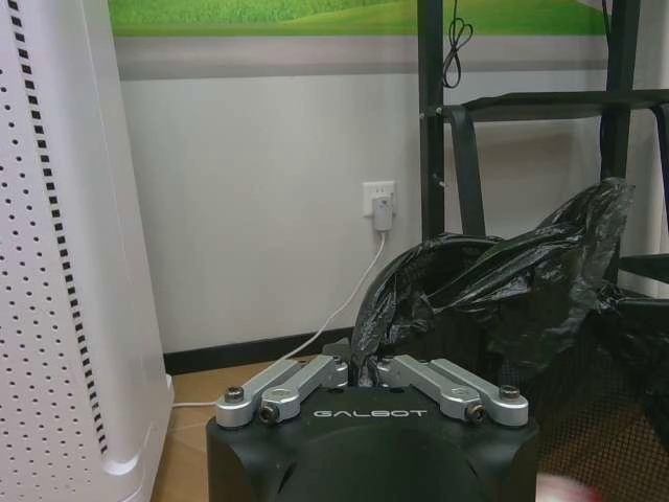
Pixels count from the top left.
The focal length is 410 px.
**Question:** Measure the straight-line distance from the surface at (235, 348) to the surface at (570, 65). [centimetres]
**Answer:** 115.4

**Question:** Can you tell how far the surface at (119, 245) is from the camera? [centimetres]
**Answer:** 55.0

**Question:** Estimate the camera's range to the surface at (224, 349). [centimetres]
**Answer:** 102.7

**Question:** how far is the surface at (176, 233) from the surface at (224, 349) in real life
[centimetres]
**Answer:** 30.8

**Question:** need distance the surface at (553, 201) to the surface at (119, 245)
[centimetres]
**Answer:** 110.4

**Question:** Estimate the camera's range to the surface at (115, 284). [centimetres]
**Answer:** 50.7

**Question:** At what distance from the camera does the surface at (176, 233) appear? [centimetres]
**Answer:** 96.1

